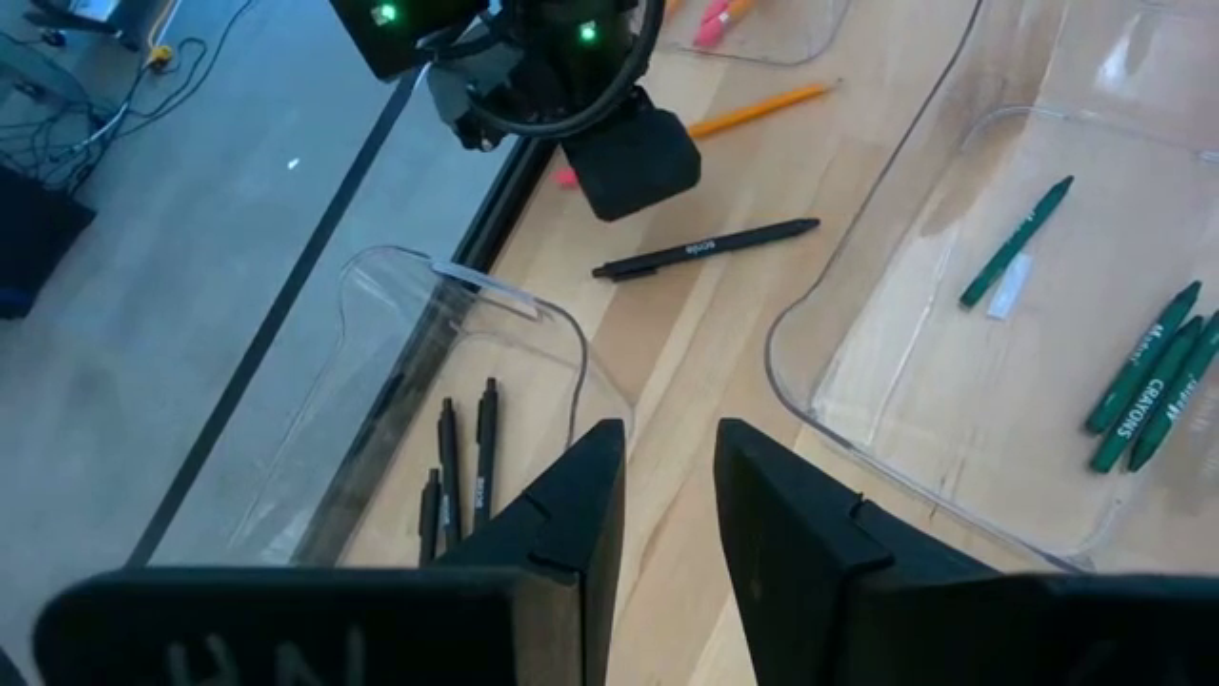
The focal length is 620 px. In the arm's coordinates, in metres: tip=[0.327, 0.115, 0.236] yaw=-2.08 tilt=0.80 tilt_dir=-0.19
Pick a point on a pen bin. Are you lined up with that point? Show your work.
Pen bin: at (949, 391)
Spot straight below the gripper: (778, 561)
Error right in the picture ≈ 0.097 m
Error up in the picture ≈ 0.081 m
Picture right, in the arm's axes = (cos(yaw), sin(yaw)) = (cos(-2.08), sin(-2.08)) = (-0.487, -0.873)
Picture up, in the arm's axes = (-sin(yaw), cos(yaw)) = (0.873, -0.487)
Move = error right × picture right + error up × picture up = 0.097 × (-0.487, -0.873) + 0.081 × (0.873, -0.487) = (0.023, -0.124) m
Target = tip + move = (0.327, 0.115) + (0.023, -0.124) = (0.350, -0.009) m
Distance to move = √(0.023² + (-0.124)²) = 0.126 m
Lined up (within 0.02 m)? 0.126 ≥ 0.02, so no
